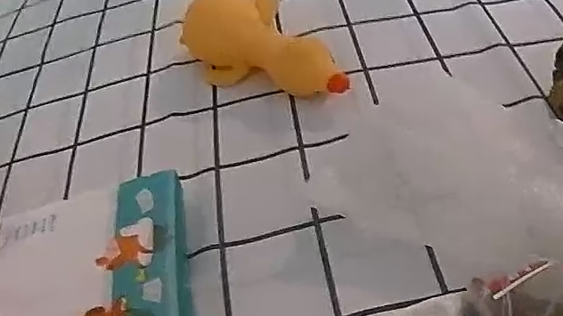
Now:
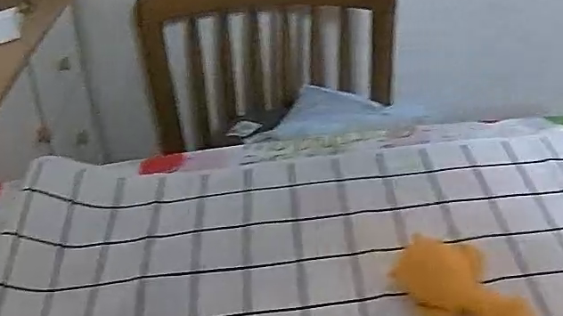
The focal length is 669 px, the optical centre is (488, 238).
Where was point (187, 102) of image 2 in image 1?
out of view
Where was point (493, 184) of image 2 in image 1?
out of view
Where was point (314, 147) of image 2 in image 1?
out of view
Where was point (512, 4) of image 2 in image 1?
out of view
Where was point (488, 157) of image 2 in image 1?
out of view
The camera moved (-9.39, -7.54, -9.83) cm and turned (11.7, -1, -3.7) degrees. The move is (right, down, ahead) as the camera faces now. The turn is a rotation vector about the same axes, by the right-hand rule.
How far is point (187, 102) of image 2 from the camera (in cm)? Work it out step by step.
Same point in image 1: out of view, so can't triangulate
Depth ≈ 113.9 cm
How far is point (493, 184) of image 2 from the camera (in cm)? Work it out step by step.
Same point in image 1: out of view, so can't triangulate
Depth ≈ 55.9 cm
